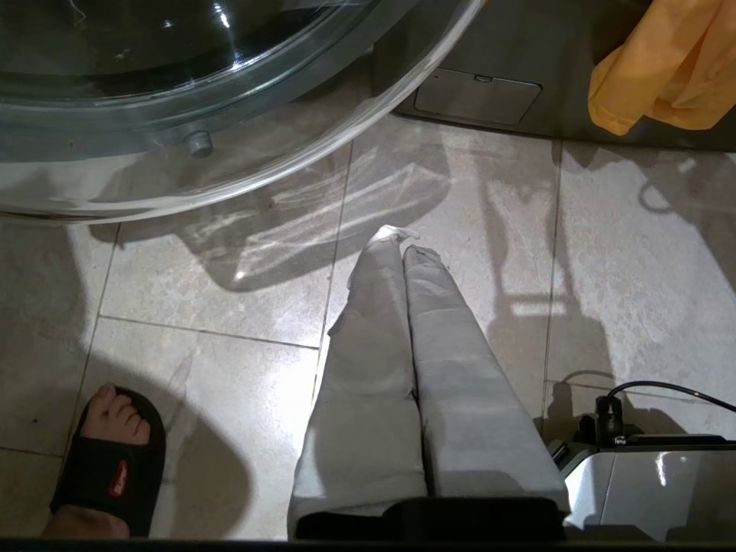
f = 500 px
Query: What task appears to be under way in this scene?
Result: Apparently handling laundry at a washing machine or dryer.
Query: How far from the camera would you say the spot at column 279, row 499 is? Use cm. Just the number.
Result: 69.9
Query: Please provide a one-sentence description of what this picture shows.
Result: Two fabric-covered gripper fingers extend over a tiled floor, with an open round appliance door above, a foot in a slide sandal at the lower left, and a piece of cloth at the upper right.
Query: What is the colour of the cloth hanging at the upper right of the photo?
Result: The cloth is orange-yellow.
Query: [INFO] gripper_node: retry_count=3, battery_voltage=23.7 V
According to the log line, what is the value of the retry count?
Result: The retry count is 3.
